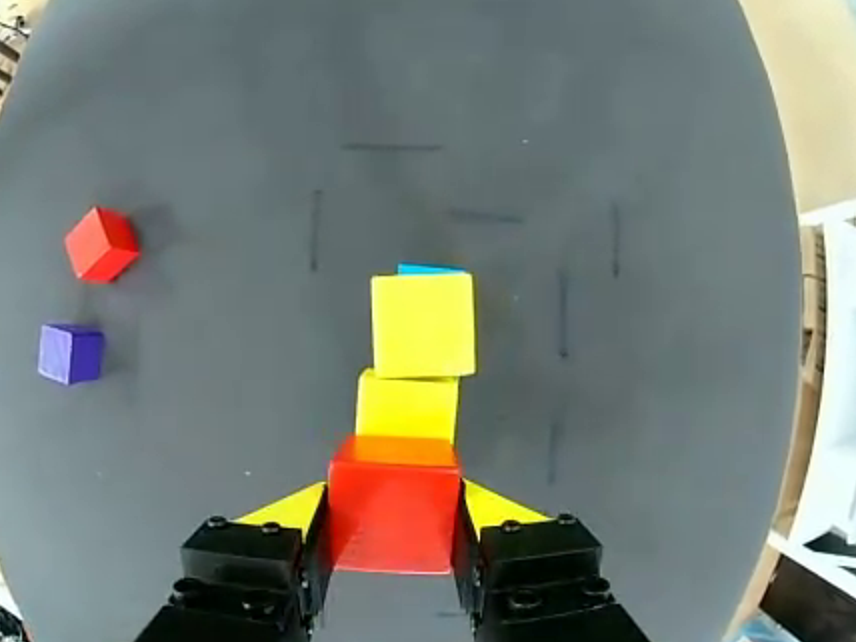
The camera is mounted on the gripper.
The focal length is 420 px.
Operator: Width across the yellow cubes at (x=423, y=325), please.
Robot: 3.0 cm
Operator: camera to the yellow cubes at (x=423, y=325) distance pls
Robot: 12.3 cm
